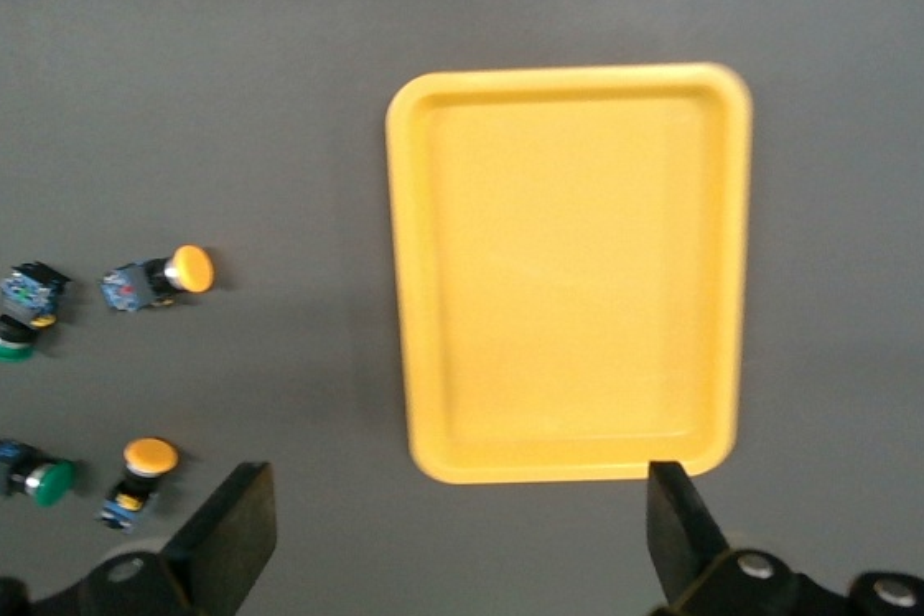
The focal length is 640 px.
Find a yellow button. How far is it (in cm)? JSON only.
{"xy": [150, 455], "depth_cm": 54.7}
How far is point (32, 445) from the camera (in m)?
0.572
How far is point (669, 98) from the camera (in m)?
0.486
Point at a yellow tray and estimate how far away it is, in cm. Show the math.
Pixel: (569, 200)
Edges: (567, 70), (580, 478)
Size in pixels = √((580 - 567)² + (478 - 70)²) = 408 px
Actual size ≈ 33.1 cm
Distance = focal length · actual size / size in pixels = 640 · 33.1 / 408 = 51.9 cm
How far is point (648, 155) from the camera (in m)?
0.498
